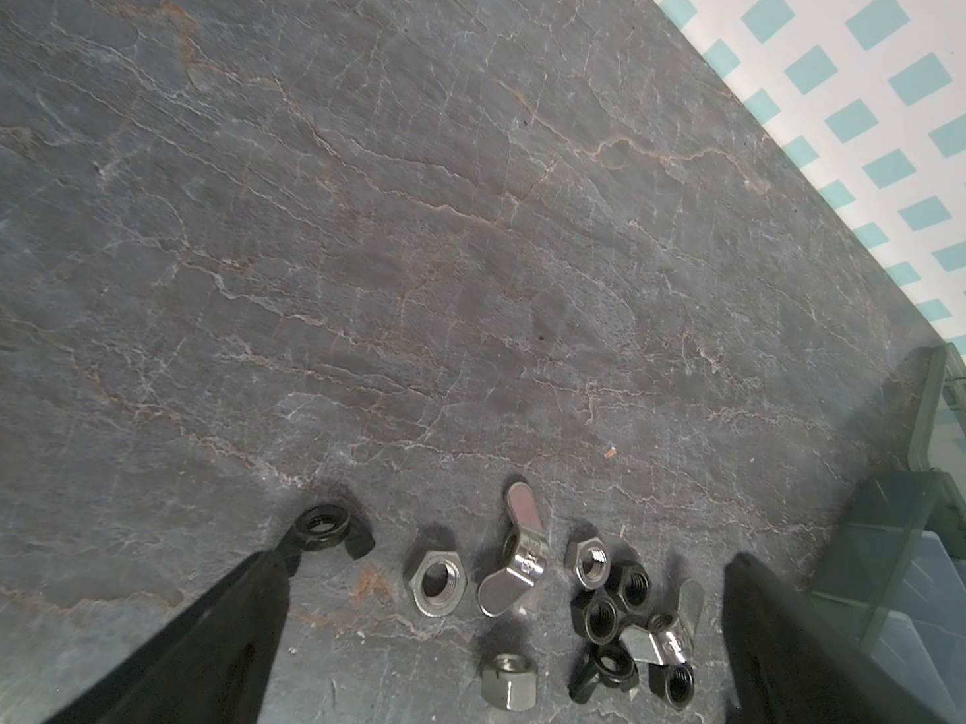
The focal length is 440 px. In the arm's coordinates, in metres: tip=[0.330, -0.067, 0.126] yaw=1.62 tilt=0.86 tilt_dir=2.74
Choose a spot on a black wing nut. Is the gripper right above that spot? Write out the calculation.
Black wing nut: at (326, 529)
Spot straight below the gripper: (380, 524)
Gap right in the image ≈ -0.023 m
Gap up in the image ≈ 0.000 m
Image right, in the arm's axes = (cos(yaw), sin(yaw)) = (cos(1.62), sin(1.62)) = (-0.049, 0.999)
Image up, in the arm's axes = (-sin(yaw), cos(yaw)) = (-0.999, -0.049)
Move = gap right · image right + gap up · image up = -0.023 · (-0.049, 0.999) + 0.000 · (-0.999, -0.049) = (0.001, -0.023) m
Target = tip + move = (0.330, -0.067) + (0.001, -0.023) = (0.331, -0.090) m
Distance to move = √(0.001² + (-0.023)²) = 0.023 m
Lined up (within 0.02 m)? 0.023 ≥ 0.02, so no
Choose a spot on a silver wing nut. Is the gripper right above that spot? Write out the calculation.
Silver wing nut: at (514, 562)
Spot straight below the gripper: (380, 524)
Gap right in the image ≈ 0.057 m
Gap up in the image ≈ -0.017 m
Image right, in the arm's axes = (cos(yaw), sin(yaw)) = (cos(1.62), sin(1.62)) = (-0.049, 0.999)
Image up, in the arm's axes = (-sin(yaw), cos(yaw)) = (-0.999, -0.049)
Move = gap right · image right + gap up · image up = 0.057 · (-0.049, 0.999) + (-0.017) · (-0.999, -0.049) = (0.014, 0.058) m
Target = tip + move = (0.330, -0.067) + (0.014, 0.058) = (0.344, -0.009) m
Distance to move = √(0.014² + 0.058²) = 0.060 m
Lined up (within 0.02 m)? 0.060 ≥ 0.02, so no
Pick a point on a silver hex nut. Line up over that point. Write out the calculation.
Silver hex nut: at (437, 573)
Spot straight below the gripper: (380, 524)
Gap right in the image ≈ 0.026 m
Gap up in the image ≈ -0.020 m
Image right, in the arm's axes = (cos(yaw), sin(yaw)) = (cos(1.62), sin(1.62)) = (-0.049, 0.999)
Image up, in the arm's axes = (-sin(yaw), cos(yaw)) = (-0.999, -0.049)
Move = gap right · image right + gap up · image up = 0.026 · (-0.049, 0.999) + (-0.020) · (-0.999, -0.049) = (0.019, 0.027) m
Target = tip + move = (0.330, -0.067) + (0.019, 0.027) = (0.349, -0.040) m
Distance to move = √(0.019² + 0.027²) = 0.033 m
Lined up before moving (within 0.02 m)? 0.033 ≥ 0.02, so no
